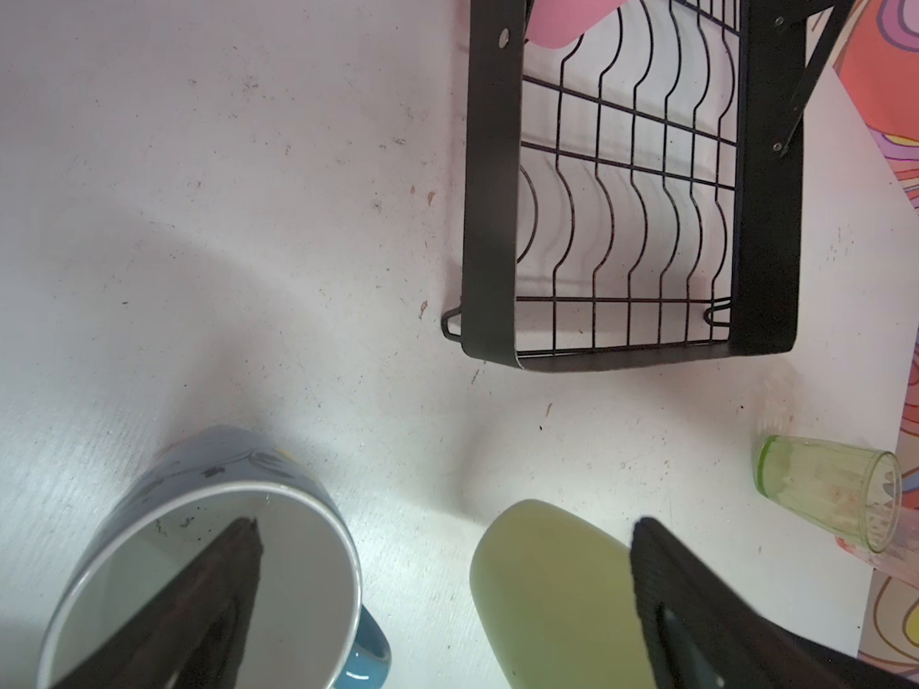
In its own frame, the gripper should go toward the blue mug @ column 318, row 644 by 4.1 cm left and 7.2 cm down.
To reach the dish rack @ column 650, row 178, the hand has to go right.
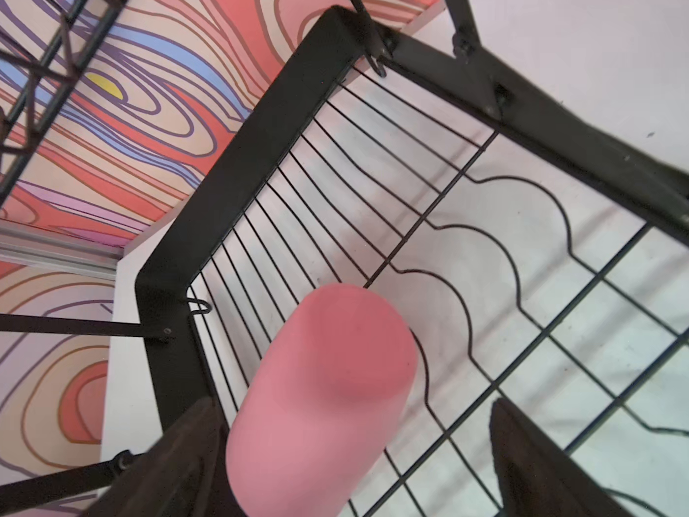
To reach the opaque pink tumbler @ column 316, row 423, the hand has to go left.
